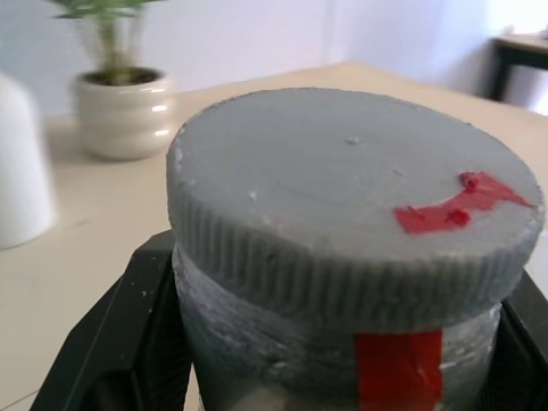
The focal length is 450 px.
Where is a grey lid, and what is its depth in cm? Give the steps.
Position in the image: (288, 180)
Endpoints: (167, 177), (534, 243)
Apparent size = sqrt((534 - 167)^2 + (243 - 177)^2) = 373 px
Real size: about 4.7 cm
Depth = focal length * real size / apparent size = 450 * 4.7 / 373 = 5.7 cm
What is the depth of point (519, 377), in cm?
6.3
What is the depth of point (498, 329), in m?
0.067
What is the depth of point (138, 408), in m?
0.061
